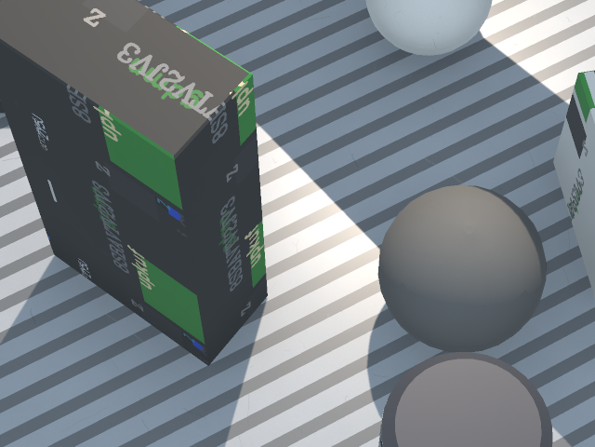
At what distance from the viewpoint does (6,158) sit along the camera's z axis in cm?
65.9

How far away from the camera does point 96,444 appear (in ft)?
1.961

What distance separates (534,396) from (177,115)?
0.142 m

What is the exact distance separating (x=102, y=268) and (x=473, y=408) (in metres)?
0.200

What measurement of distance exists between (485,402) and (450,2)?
0.232 metres

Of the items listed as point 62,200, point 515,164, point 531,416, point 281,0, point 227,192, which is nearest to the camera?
point 531,416

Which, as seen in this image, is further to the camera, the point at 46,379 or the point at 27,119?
the point at 46,379

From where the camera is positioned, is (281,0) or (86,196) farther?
(281,0)

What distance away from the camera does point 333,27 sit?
27.17 inches

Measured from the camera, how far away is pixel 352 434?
59.8cm

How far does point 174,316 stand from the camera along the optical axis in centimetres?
59.0

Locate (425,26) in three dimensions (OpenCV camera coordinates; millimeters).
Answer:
(55, -85, 643)

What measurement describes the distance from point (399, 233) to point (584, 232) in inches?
3.60

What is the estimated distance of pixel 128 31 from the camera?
485mm

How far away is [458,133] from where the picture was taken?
0.663m

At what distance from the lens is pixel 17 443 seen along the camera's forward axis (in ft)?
1.962

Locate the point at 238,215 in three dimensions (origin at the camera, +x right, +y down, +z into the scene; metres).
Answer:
(-0.021, -0.003, 0.540)
